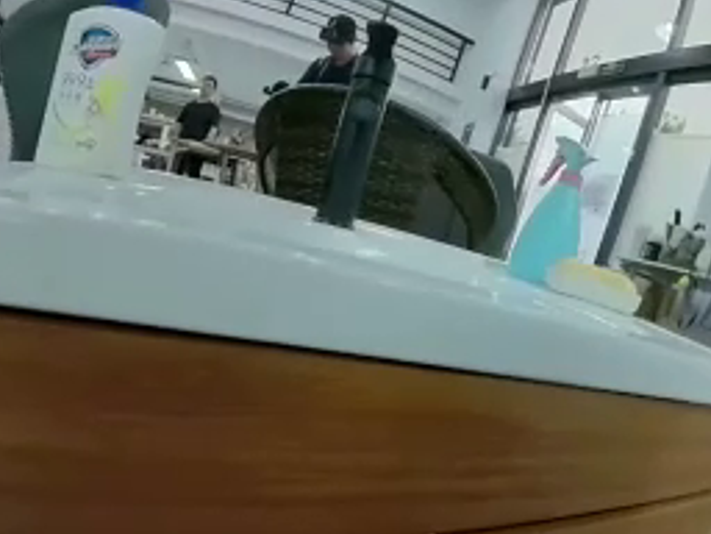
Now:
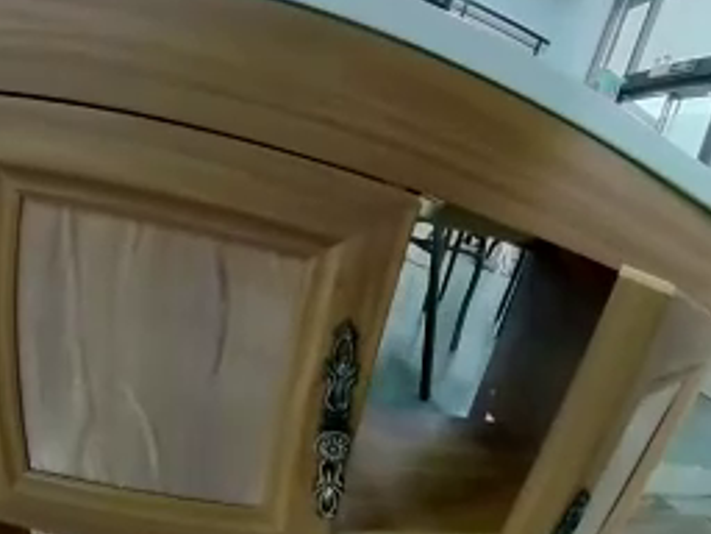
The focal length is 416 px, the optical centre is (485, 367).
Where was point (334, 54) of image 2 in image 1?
[274, 407]
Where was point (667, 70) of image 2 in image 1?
[596, 71]
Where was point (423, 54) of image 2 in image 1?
[419, 370]
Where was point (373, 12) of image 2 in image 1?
[328, 322]
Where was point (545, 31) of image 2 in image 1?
[470, 32]
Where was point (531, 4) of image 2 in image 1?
[455, 3]
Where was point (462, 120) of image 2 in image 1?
[479, 440]
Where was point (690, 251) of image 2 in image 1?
[709, 450]
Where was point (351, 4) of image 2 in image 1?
[284, 313]
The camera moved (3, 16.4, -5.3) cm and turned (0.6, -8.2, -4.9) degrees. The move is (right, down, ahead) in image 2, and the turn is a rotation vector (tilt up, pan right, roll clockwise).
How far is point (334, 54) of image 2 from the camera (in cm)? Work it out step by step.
Same point in image 1: (274, 407)
Lens distortion: too large to triangulate
Depth ~ 17.2 cm
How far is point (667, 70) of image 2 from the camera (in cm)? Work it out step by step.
Same point in image 1: (596, 71)
Lens distortion: too large to triangulate
Depth ~ 344.6 cm
